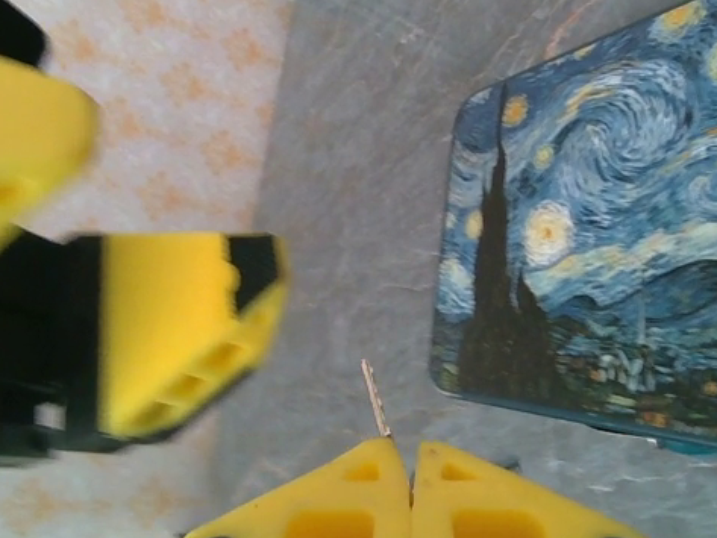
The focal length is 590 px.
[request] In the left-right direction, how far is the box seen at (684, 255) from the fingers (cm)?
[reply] right 7.3 cm
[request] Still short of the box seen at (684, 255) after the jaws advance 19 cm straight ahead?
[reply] no
